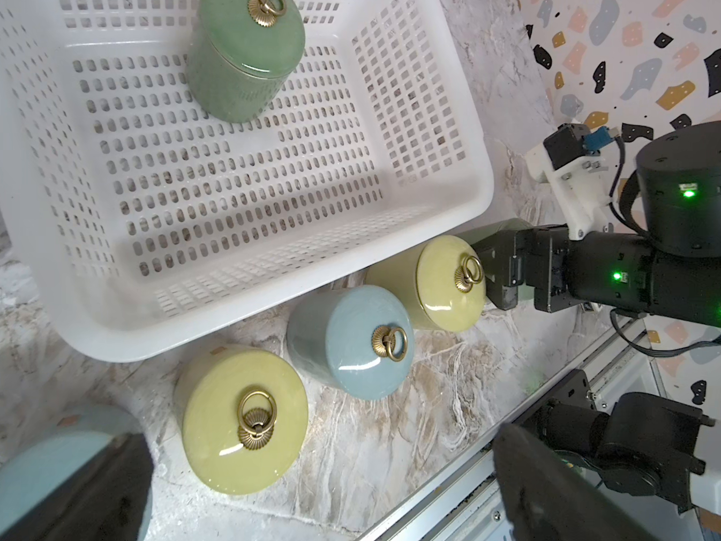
tool tip to the pale blue-grey canister @ (348, 330) (centimeters): 16.4
the white perforated basket @ (177, 219) from gripper fingertips (centimeters): 24.4
